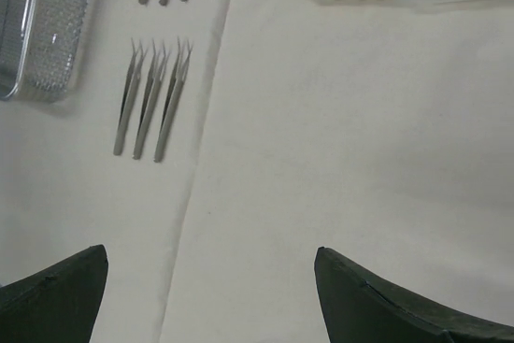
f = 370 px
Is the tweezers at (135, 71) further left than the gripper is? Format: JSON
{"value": true}

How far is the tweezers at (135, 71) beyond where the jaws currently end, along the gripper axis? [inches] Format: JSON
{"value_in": 10.5}

